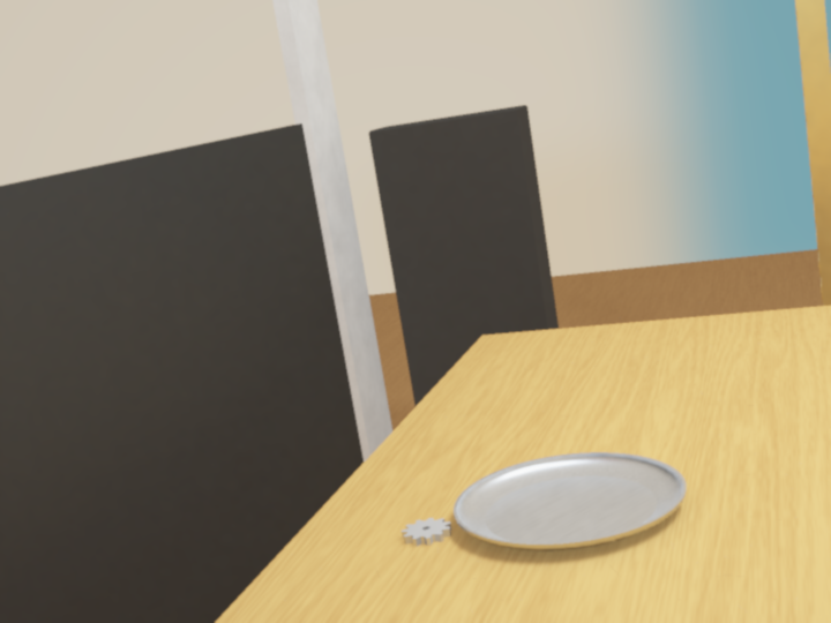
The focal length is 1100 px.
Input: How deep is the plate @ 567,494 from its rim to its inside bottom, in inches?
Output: 0.6 inches
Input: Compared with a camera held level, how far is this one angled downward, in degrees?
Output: 11 deg
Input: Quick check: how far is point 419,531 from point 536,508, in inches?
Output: 4.4 inches
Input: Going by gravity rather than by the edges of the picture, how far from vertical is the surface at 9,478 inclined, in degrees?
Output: 0 deg
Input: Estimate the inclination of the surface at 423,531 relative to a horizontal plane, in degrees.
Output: 1 deg
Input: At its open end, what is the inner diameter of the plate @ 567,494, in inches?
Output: 8.2 inches
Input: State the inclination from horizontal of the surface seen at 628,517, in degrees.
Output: 0 deg
